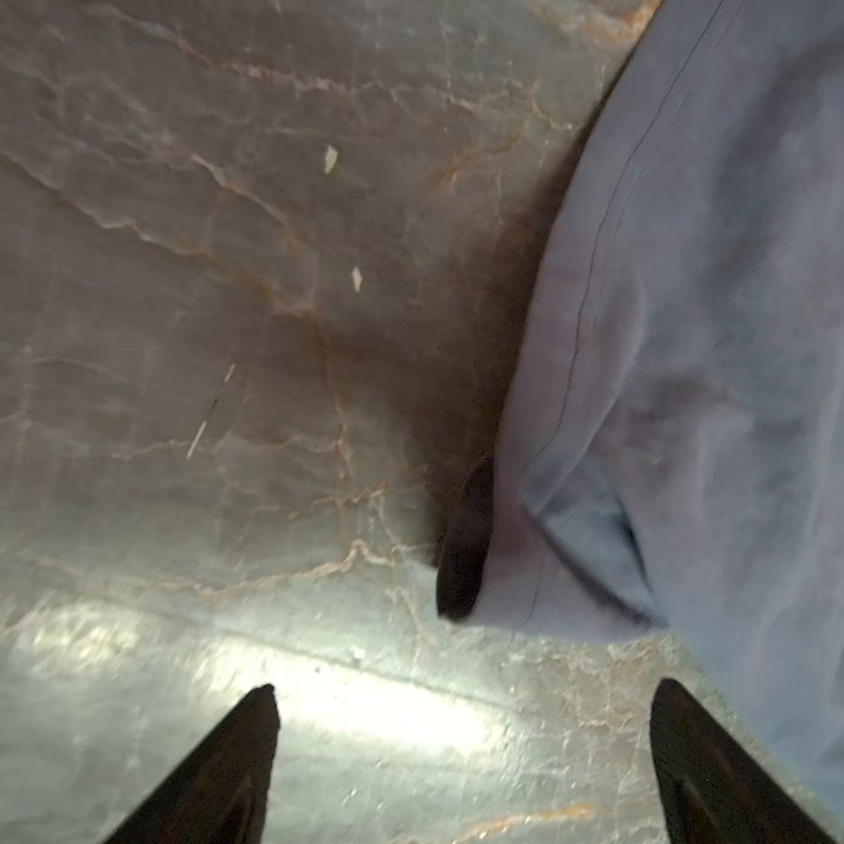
Prompt: Which way should I jog the tool to line it up with the grey-blue cloth at (829, 460), left or right?
Response: right

Prompt: How far should I advance the hand so its fingertips are level with the grey-blue cloth at (829, 460)?
Response: 3.9in

